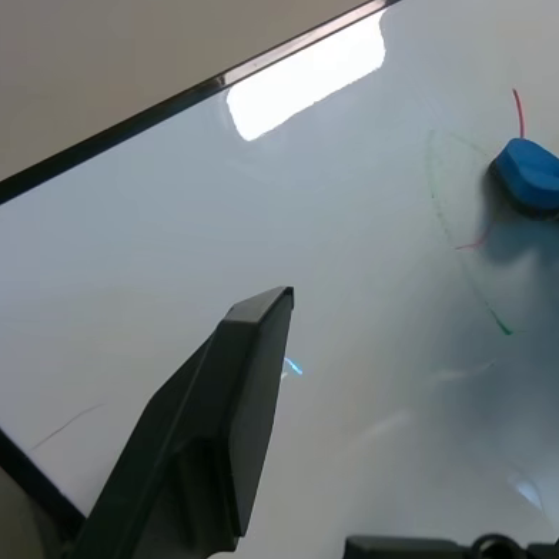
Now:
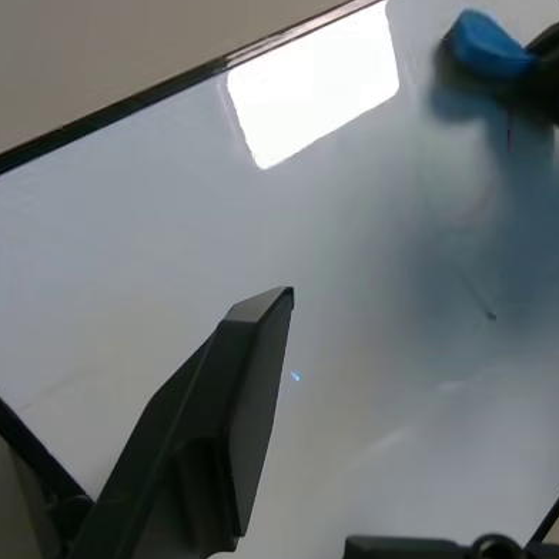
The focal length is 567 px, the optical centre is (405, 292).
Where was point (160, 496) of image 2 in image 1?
on the gripper
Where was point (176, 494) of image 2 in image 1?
on the gripper
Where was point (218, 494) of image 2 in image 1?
on the gripper
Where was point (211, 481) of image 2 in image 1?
on the gripper
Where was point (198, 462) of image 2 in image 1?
on the gripper
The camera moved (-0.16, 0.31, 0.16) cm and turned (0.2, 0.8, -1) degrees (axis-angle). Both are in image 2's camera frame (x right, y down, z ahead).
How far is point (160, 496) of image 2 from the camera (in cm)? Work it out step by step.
In image 1: it moves with the camera, so can't triangulate
Estimated depth: about 7.2 cm
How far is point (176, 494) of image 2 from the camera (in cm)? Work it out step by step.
In image 1: it moves with the camera, so can't triangulate
Estimated depth: about 7.8 cm
